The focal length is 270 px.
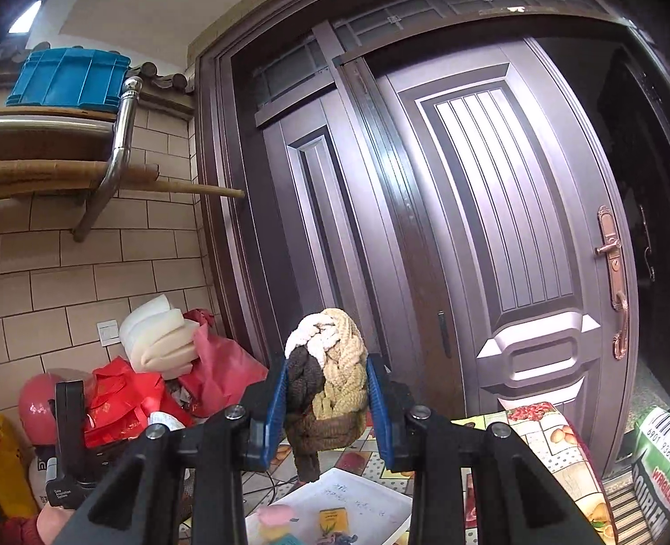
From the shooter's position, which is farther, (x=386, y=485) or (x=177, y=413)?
(x=177, y=413)

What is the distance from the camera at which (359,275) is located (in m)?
1.045

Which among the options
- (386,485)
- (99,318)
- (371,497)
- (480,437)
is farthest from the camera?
(99,318)

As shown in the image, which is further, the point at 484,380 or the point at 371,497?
the point at 484,380

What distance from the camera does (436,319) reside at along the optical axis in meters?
0.793

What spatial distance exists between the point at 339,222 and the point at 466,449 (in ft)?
3.409

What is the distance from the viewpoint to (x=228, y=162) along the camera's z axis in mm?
1082

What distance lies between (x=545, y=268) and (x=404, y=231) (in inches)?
20.54

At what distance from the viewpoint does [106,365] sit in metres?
0.625

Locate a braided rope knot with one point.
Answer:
[331,379]

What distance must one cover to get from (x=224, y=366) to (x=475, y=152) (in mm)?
1121

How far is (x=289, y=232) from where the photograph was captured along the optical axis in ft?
3.864

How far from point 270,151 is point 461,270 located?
3.260ft

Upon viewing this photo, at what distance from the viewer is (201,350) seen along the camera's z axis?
2.459 feet

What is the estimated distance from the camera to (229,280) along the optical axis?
1069 mm

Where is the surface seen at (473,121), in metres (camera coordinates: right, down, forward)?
(0.509, -0.561, 0.804)

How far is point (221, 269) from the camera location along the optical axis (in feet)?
3.545

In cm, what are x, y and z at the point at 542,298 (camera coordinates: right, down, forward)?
(71.5, 7.5, 74.3)
